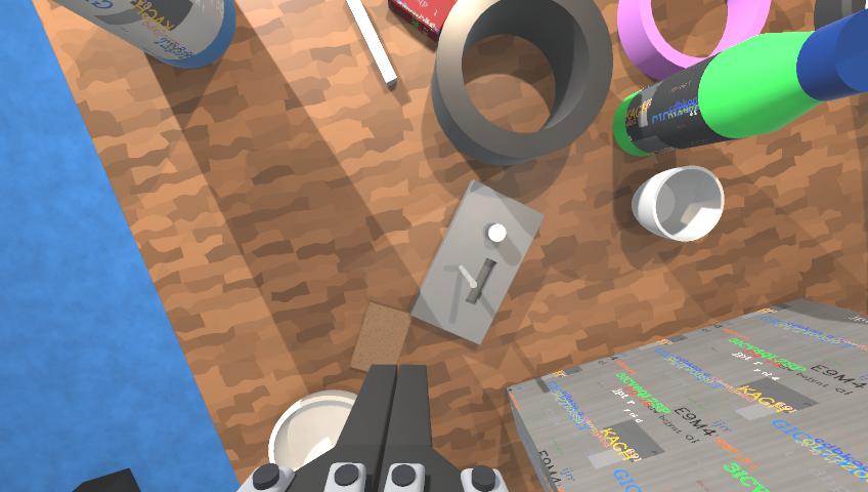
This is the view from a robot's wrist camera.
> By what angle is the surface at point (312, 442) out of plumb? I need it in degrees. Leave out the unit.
90
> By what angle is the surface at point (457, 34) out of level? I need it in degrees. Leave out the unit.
0
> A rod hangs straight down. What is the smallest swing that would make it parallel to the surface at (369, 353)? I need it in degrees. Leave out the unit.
90
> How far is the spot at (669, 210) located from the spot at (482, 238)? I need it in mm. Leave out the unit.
149
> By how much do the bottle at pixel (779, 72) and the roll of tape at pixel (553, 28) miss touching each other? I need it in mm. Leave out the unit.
32
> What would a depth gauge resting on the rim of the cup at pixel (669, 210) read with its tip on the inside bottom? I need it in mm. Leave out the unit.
32
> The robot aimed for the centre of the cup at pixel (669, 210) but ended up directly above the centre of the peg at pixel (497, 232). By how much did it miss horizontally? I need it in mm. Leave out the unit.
128
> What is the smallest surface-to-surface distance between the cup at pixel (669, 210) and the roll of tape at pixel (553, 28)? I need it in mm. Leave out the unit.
65
